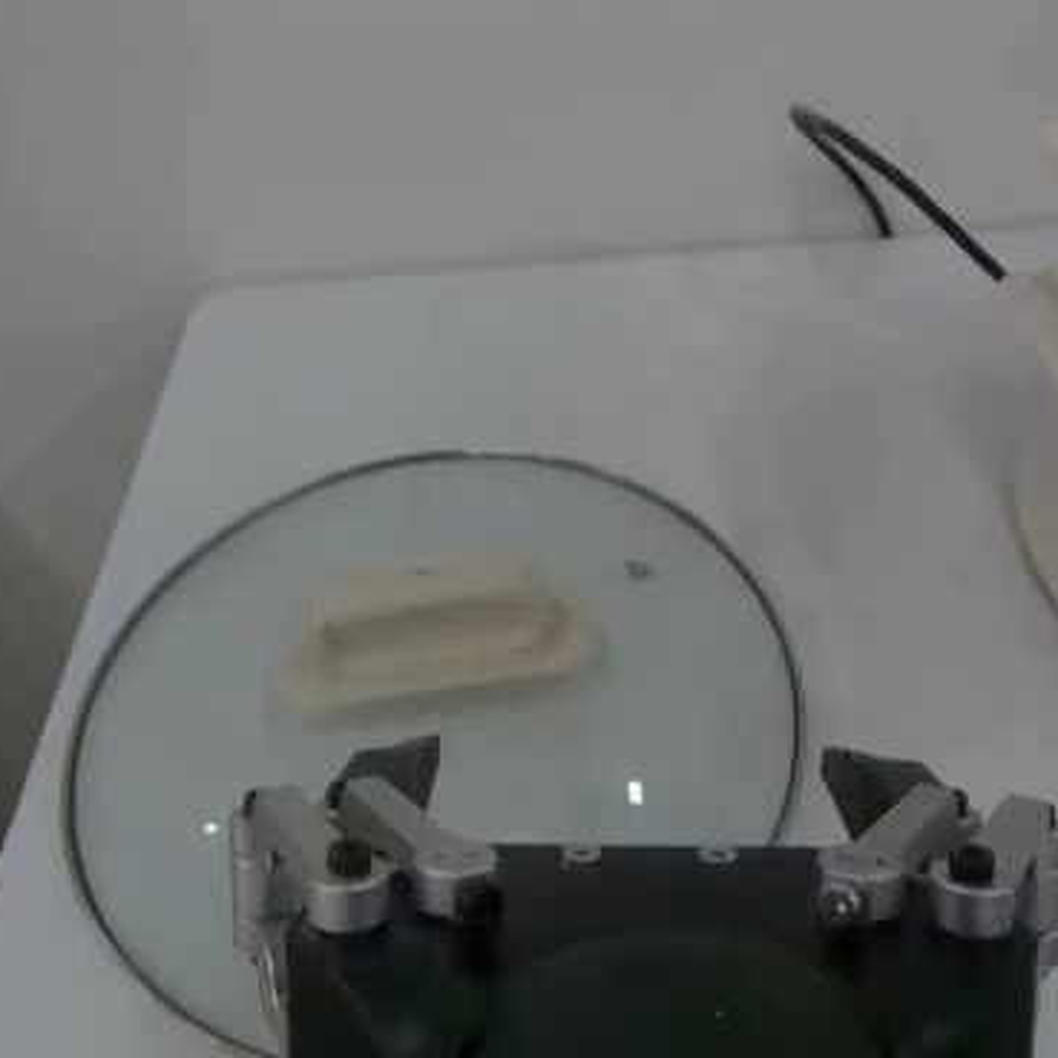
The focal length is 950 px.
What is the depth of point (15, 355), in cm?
60.9
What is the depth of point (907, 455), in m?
0.474
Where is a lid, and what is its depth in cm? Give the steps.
Pixel: (432, 677)
Edges: (74, 858), (747, 575)
Size in pixels = √((747 - 74)² + (858 - 575)²) = 730 px
Physical size ≈ 27.7 cm
Distance from the camera = focal length · physical size / size in pixels = 950 · 27.7 / 730 = 36.0 cm
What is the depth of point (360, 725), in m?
0.354
